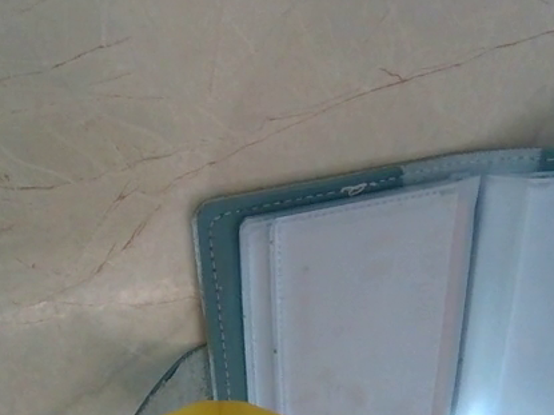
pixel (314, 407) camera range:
15 cm
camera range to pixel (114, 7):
11 cm
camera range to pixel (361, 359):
15 cm
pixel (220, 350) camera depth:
14 cm
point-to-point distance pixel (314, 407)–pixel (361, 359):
2 cm
